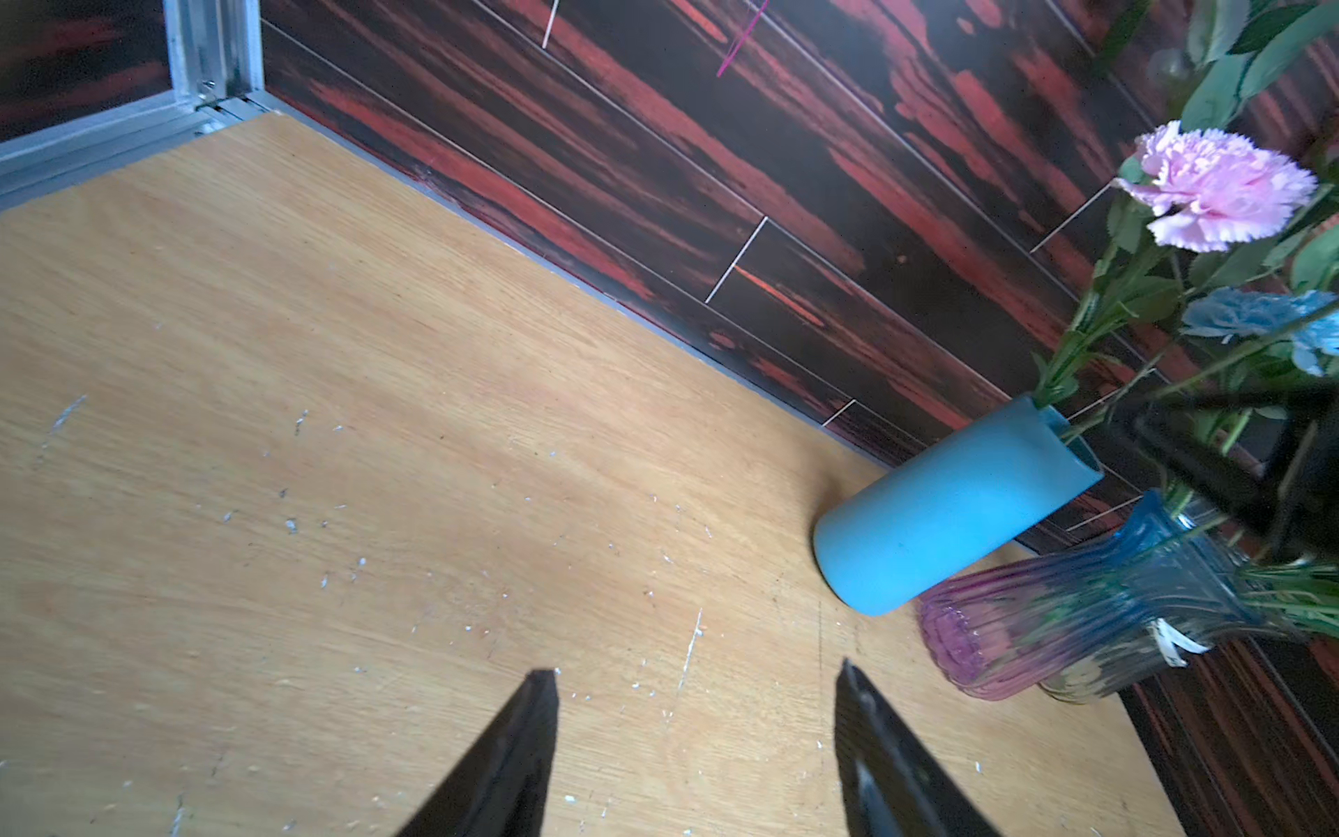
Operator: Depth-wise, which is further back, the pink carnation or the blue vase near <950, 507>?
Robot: blue vase
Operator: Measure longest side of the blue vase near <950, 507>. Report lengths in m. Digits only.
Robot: 0.200
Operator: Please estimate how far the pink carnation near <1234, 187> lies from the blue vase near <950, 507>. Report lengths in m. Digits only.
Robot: 0.216
